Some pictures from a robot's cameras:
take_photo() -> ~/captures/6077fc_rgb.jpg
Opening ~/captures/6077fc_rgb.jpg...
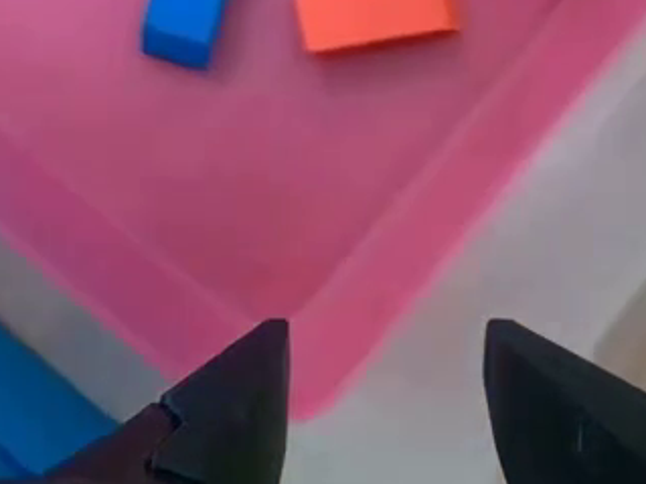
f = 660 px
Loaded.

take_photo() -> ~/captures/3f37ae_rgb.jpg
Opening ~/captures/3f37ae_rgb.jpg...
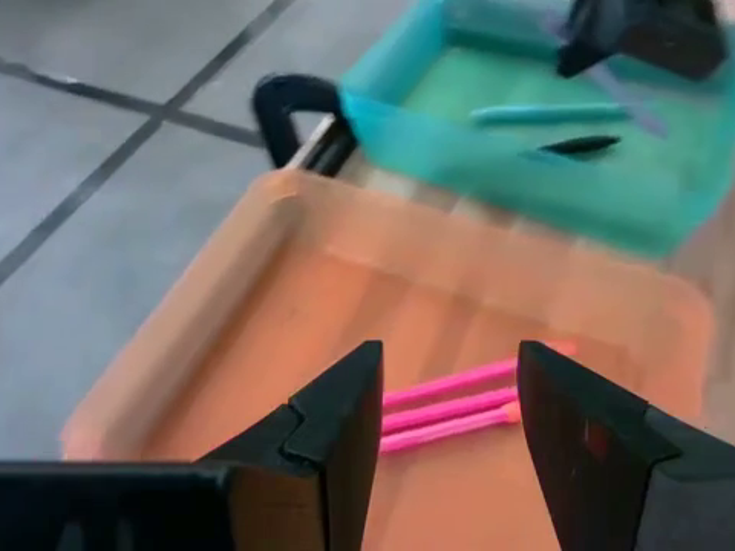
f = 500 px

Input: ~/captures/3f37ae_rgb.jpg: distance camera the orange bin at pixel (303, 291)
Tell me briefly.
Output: Close to 33.0 cm.
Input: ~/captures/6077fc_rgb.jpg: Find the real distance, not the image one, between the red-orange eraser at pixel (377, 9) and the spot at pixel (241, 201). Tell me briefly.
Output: roughly 7.0 cm
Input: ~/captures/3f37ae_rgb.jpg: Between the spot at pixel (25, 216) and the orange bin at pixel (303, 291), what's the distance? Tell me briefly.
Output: I get 171.9 cm.
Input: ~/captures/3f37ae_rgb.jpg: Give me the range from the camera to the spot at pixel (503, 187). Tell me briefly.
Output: Approximately 33.0 cm.
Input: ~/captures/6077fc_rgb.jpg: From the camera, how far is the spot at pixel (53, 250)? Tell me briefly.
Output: The spot at pixel (53, 250) sits about 19.6 cm away.
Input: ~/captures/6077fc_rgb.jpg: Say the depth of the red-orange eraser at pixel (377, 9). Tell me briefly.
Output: I'd estimate 19.4 cm.
